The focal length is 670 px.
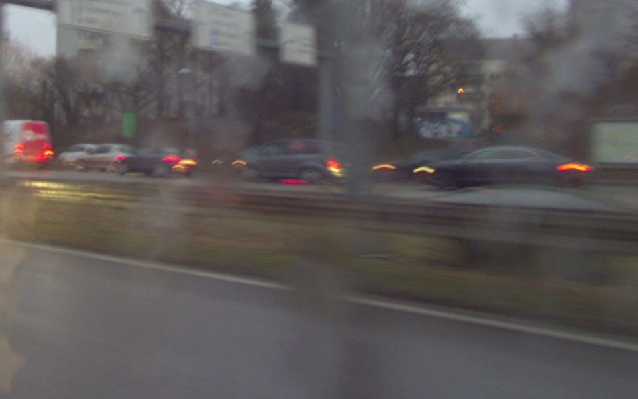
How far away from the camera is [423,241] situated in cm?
983

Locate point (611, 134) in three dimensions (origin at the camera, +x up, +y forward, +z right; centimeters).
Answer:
(290, 3175, 1255)

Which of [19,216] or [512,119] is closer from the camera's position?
[19,216]

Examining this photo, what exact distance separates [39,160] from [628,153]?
28.0 meters

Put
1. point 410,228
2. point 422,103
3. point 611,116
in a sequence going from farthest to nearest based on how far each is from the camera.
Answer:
point 422,103 > point 611,116 > point 410,228

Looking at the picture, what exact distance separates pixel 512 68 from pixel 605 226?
118ft

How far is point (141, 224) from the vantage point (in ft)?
35.6

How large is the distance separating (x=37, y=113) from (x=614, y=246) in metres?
64.7

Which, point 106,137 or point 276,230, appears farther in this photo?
point 106,137

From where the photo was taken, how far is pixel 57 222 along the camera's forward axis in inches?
399

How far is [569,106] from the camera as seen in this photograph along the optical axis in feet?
127

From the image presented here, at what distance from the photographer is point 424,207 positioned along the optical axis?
7.12 m

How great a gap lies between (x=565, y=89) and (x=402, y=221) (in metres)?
36.2

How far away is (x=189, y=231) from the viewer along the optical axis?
10.5m

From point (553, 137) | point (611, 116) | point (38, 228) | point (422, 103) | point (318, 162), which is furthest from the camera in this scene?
point (422, 103)

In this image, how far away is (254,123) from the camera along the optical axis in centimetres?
4256

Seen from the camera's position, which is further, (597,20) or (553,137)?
(553,137)

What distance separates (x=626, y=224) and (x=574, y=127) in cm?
3372

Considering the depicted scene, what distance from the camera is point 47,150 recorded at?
111 feet

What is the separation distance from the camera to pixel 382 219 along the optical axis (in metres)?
7.35

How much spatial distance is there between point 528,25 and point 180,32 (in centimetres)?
2195

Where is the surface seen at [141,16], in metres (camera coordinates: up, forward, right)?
(6.68, 24.11, -6.66)

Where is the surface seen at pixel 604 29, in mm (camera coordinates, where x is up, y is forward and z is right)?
(8226, 35151, 13826)
